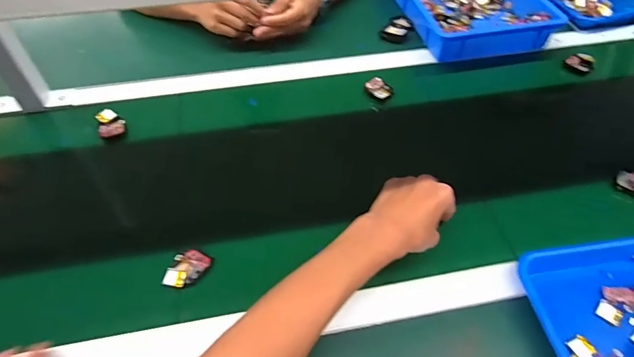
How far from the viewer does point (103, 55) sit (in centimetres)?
88.2

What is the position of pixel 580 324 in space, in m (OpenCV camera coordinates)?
(0.284, 0.157, 0.453)

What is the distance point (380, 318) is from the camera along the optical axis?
18.18 inches

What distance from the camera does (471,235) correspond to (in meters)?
0.565

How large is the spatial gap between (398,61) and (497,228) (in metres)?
0.362

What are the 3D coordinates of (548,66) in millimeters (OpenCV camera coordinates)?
(425, -206, 771)

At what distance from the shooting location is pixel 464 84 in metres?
0.733

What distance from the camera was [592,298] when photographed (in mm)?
476

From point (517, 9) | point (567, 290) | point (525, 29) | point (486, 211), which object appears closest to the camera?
point (567, 290)

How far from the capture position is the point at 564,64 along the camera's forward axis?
0.767 metres

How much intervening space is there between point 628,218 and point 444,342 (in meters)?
0.344

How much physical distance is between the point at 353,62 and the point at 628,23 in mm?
589

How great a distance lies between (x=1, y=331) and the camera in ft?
1.677

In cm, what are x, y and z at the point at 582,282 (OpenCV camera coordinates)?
(30.7, 12.0, 48.6)

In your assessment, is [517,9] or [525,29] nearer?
[525,29]

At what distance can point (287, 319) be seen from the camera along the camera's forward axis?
0.311 metres

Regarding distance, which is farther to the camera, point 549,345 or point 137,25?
point 137,25

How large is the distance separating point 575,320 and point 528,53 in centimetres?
50.7

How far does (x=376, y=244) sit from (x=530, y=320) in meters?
0.204

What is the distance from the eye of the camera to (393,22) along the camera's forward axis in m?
0.834

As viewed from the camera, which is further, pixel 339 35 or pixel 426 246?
pixel 339 35

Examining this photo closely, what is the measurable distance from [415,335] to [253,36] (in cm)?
56.8

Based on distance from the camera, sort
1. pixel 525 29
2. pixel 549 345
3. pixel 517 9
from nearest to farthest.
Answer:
pixel 549 345 < pixel 525 29 < pixel 517 9
